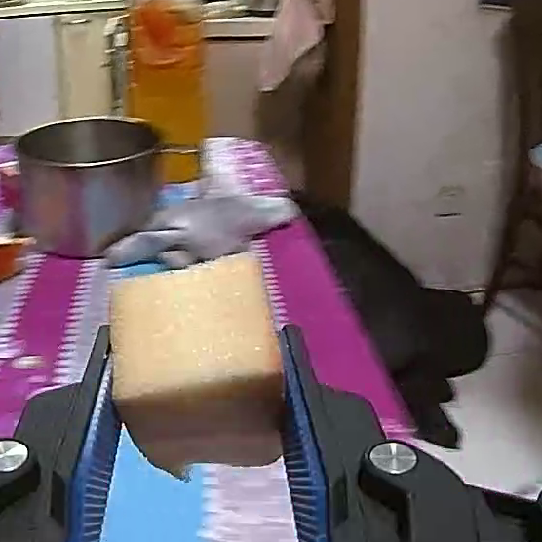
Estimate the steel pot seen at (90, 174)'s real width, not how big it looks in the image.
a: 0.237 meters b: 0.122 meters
b

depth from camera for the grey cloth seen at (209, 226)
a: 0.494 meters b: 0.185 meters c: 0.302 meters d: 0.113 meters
a

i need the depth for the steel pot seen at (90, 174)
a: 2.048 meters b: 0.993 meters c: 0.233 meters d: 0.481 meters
d

